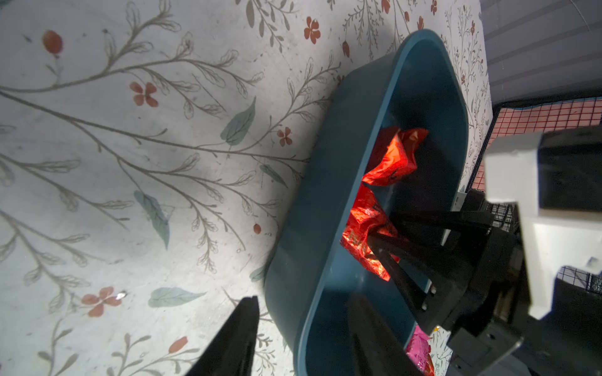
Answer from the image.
- closer one (the point at 430,129, the point at 487,58): the point at 430,129
- viewer distance to the point at 527,157: 104 millimetres
- nearer item, the point at 236,238 vs the point at 394,147: the point at 236,238
- viewer distance to the point at 432,315: 165 millimetres
- the point at 422,146 distance to camera: 249 millimetres
- point-to-point distance the point at 422,146–the point at 527,157: 151 millimetres
- the point at 430,129 ↔ the point at 487,58 distance: 378 millimetres
- measured distance the point at 394,147 to the point at 432,315: 131 millimetres
